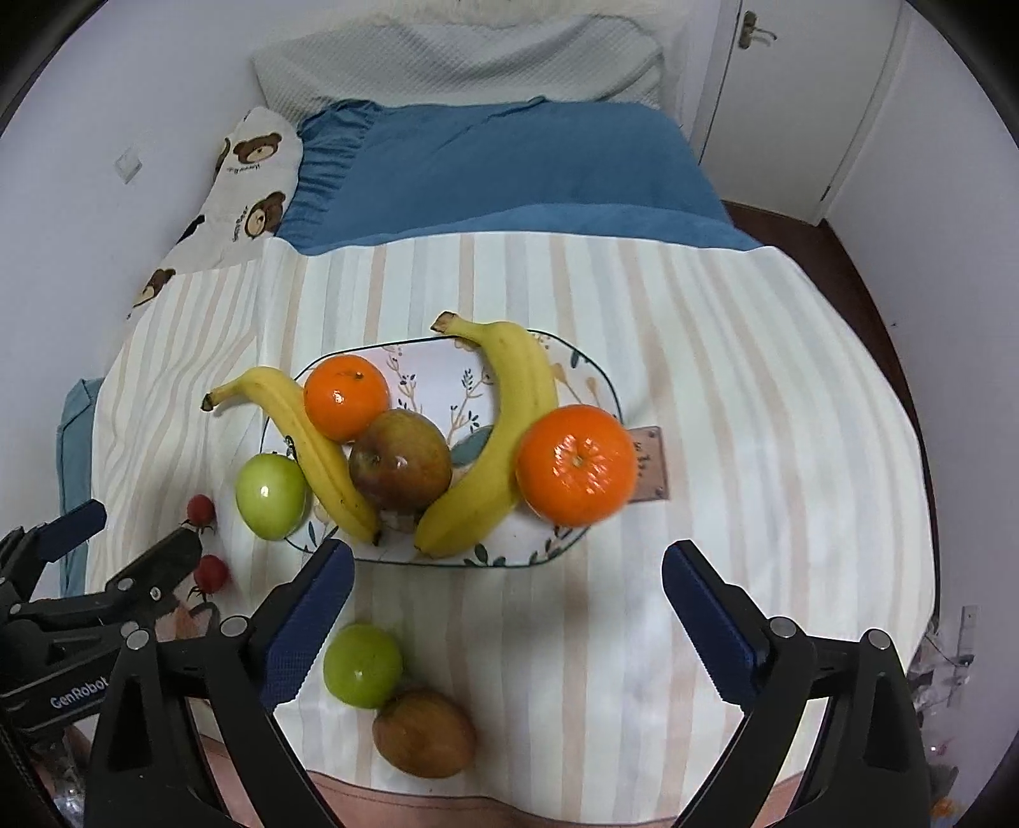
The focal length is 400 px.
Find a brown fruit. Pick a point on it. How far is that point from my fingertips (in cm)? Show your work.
Where the fingertips would meet: pixel (511, 540), depth ≈ 12.9 cm
Brown fruit: pixel (401, 467), depth ≈ 21.6 cm
Forward = object depth - fingertip depth = 21.6 - 12.9 = 8.7 cm
Right of the fingertips ≈ -6.1 cm
Down from the fingertips ≈ -1.7 cm
Distance = sqrt(forward^2 + right^2 + down^2) = sqrt(8.7^2 + (-6.1)^2 + (-1.7)^2) = 10.8 cm
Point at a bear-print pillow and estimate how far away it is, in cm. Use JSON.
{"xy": [246, 205], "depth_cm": 77.5}
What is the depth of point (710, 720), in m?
0.165
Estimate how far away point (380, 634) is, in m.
0.227
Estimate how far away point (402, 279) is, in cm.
31.4
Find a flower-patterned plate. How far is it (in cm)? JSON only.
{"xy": [440, 378], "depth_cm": 28.4}
